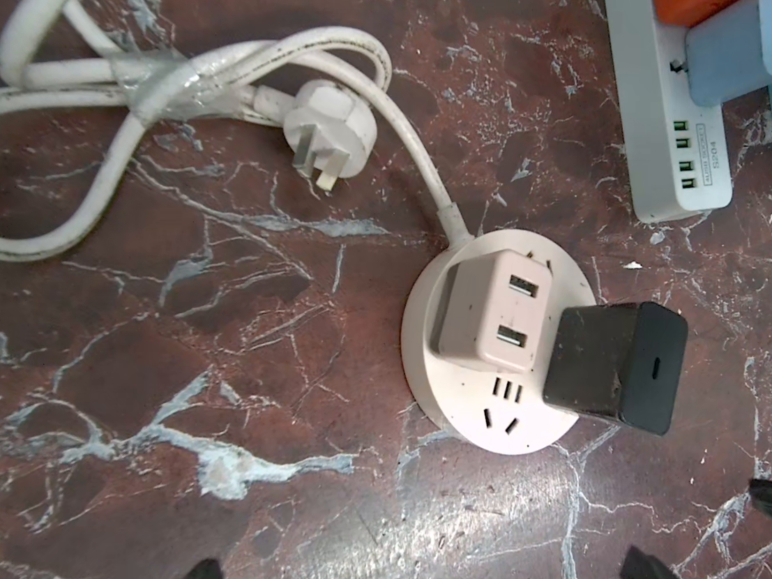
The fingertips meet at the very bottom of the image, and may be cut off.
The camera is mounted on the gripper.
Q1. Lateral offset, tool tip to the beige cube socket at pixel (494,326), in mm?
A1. 25 mm right.

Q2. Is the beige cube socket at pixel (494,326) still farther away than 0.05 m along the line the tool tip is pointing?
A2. Yes.

